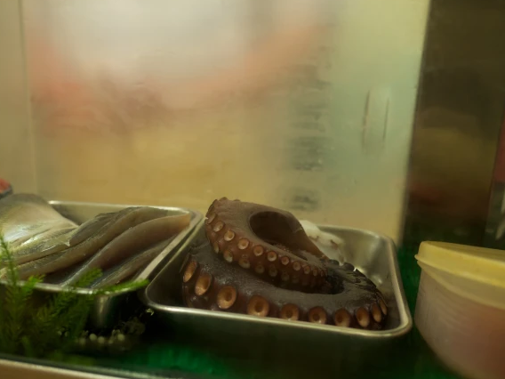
Say the depth of the raw fish fillet seen at <91, 241>.
[A] 46 cm
[B] 23 cm
[C] 5 cm
[D] 11 cm
-> [A] 46 cm
